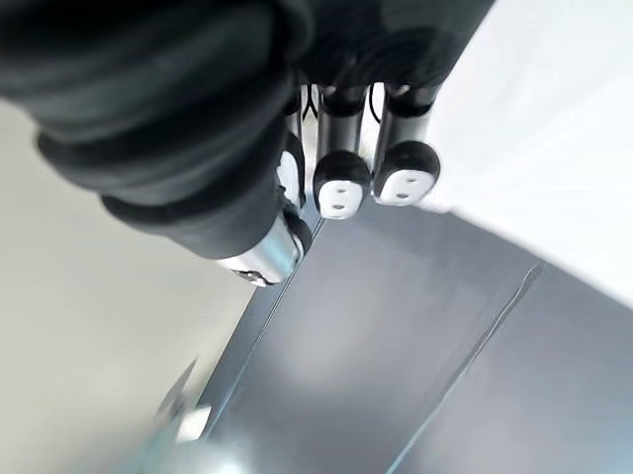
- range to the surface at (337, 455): 103 cm
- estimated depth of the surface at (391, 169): 12 cm
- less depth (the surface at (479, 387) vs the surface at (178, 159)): the surface at (178, 159)
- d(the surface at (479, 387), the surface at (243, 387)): 80 cm
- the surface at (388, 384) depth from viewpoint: 99 cm
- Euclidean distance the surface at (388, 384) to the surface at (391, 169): 102 cm
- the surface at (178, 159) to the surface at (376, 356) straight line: 105 cm
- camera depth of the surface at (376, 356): 100 cm
